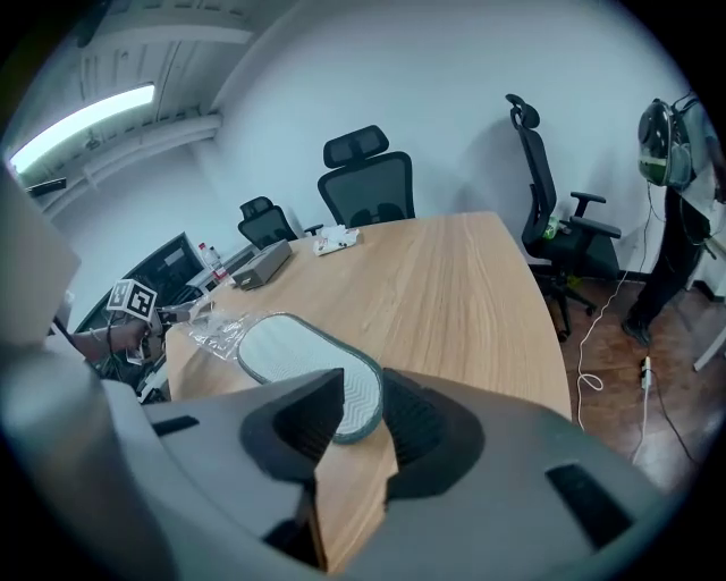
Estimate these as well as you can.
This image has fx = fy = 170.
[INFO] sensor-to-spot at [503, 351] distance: 0.140 meters
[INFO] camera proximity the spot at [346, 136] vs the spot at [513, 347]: the spot at [513, 347]
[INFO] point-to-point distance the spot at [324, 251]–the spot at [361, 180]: 0.590 meters
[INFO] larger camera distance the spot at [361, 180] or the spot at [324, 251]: the spot at [361, 180]
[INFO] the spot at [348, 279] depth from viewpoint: 0.364 meters
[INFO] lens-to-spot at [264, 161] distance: 1.483 meters
